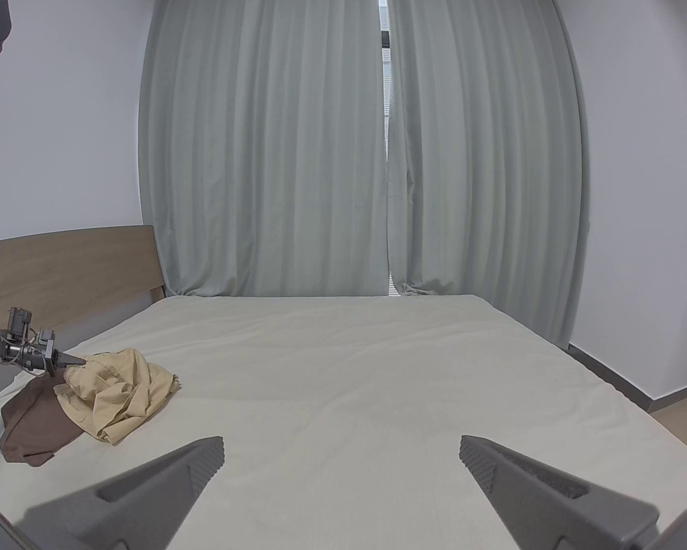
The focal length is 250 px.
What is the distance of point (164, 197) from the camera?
137.3 centimetres

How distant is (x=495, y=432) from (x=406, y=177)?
1253 mm

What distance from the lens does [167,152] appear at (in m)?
1.314

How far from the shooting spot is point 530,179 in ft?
4.227

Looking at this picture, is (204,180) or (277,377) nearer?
(277,377)

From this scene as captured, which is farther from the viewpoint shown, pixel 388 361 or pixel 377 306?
pixel 377 306

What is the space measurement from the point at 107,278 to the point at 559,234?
8.442 feet

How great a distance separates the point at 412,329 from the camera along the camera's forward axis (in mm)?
944

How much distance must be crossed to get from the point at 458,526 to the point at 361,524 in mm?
133

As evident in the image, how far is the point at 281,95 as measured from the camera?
1.278 meters

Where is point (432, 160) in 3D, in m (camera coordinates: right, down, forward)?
(0.471, -0.622, 1.292)

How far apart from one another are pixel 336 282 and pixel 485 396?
1.073 metres

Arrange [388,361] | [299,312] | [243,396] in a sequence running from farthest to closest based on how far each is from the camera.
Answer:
[299,312] → [388,361] → [243,396]

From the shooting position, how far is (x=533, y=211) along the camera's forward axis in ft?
4.327

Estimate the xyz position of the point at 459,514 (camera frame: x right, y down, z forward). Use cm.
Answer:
(16.6, 32.4, 23.9)

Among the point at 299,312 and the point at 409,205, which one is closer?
the point at 299,312

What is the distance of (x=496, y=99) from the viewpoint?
4.013ft

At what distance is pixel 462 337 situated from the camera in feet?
2.835

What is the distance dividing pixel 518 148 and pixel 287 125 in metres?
1.311

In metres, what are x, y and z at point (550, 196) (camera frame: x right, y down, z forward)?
(1.260, -0.521, 1.291)

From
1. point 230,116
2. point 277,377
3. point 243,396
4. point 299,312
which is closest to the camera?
point 243,396

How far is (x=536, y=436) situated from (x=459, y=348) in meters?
0.411

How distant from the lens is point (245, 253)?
147.3 centimetres
